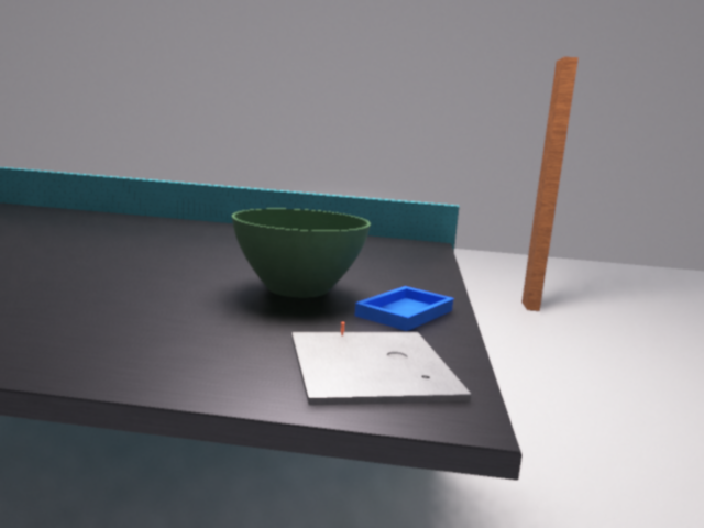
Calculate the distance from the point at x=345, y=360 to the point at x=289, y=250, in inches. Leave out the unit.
10.0
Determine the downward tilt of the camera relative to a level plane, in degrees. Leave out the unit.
13
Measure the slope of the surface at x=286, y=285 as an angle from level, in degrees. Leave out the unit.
52
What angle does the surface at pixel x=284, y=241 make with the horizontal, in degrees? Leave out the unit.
77
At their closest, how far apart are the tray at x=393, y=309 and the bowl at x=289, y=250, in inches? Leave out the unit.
2.9
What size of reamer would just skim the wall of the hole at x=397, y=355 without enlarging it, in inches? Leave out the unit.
1.1
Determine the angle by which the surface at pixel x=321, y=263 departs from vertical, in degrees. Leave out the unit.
26
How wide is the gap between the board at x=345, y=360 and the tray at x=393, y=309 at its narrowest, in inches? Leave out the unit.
1.2
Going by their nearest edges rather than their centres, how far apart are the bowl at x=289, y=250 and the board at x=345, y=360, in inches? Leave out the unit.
6.2
